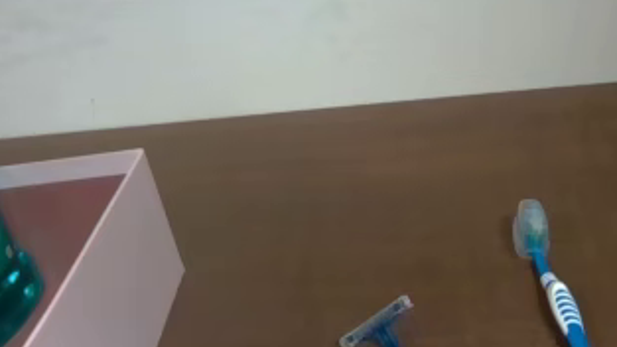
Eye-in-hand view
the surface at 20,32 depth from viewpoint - 65.8 cm.
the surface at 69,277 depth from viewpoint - 28.8 cm.
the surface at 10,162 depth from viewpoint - 66.2 cm.
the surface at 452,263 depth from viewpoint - 39.4 cm.
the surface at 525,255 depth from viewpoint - 38.1 cm.
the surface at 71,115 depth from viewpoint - 69.7 cm.
